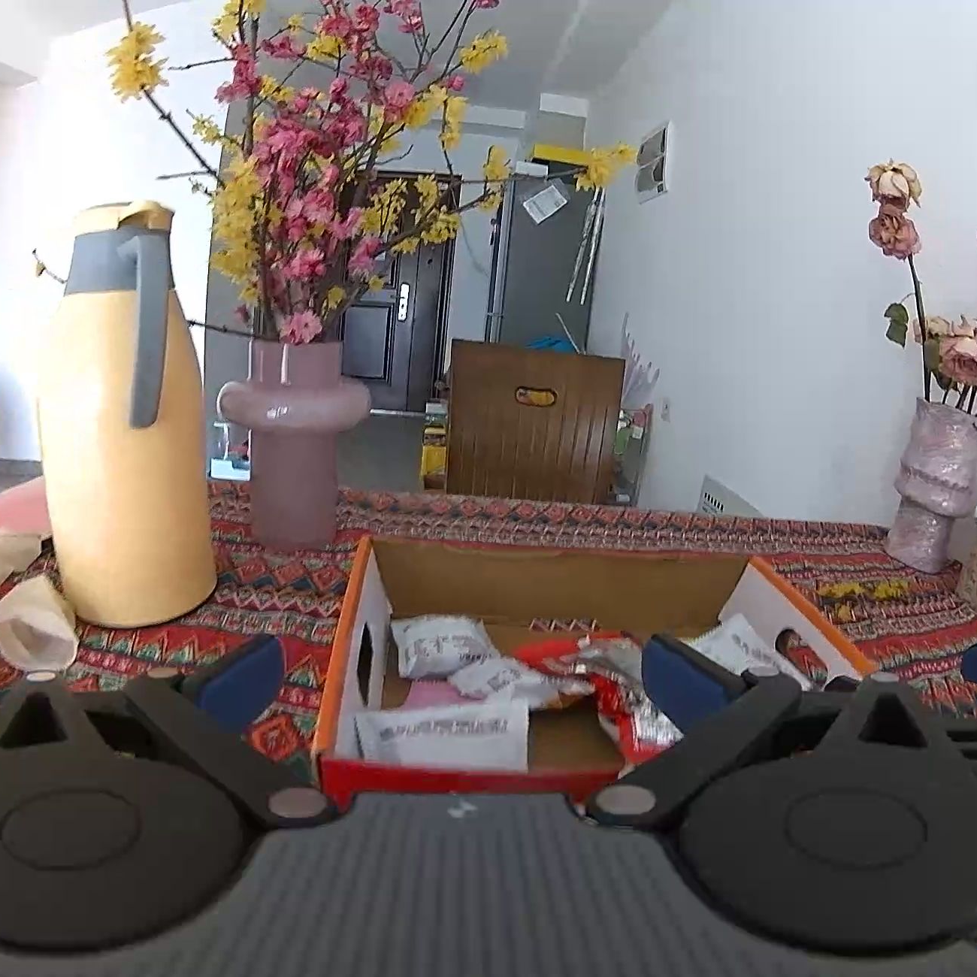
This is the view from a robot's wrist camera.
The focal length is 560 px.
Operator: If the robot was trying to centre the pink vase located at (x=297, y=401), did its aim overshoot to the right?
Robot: yes
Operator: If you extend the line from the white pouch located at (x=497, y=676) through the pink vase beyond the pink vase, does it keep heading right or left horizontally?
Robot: left
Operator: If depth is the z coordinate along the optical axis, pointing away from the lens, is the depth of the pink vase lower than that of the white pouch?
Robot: no
